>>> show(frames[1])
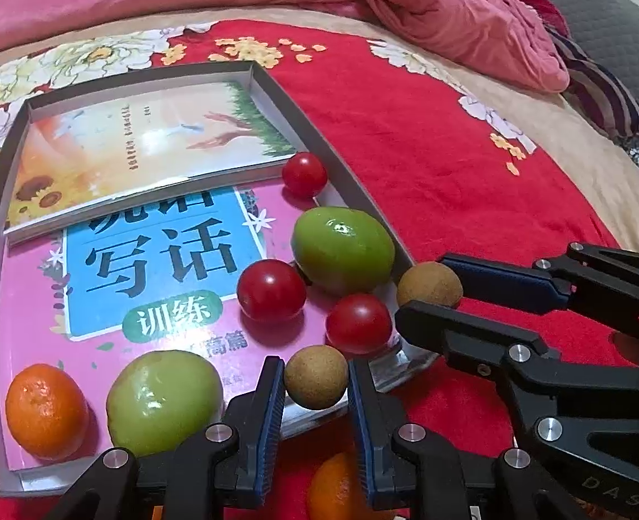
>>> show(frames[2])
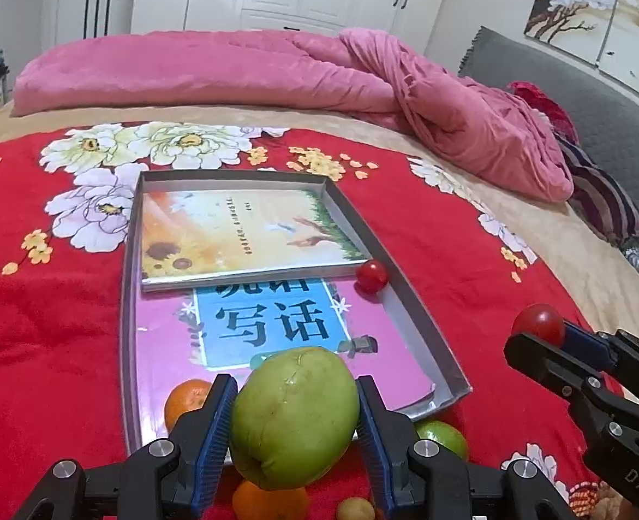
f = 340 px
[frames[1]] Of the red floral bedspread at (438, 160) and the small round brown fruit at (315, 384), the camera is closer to the small round brown fruit.
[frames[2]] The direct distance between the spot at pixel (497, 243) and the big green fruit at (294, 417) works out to 45.7 centimetres.
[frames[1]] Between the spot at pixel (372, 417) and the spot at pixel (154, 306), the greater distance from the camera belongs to the spot at pixel (154, 306).
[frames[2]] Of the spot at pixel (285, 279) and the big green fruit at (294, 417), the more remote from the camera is the spot at pixel (285, 279).
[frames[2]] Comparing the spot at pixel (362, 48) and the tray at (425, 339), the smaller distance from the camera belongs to the tray at (425, 339).
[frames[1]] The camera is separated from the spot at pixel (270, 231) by 19.9 centimetres.
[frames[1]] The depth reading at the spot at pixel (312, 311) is 17.3 centimetres.
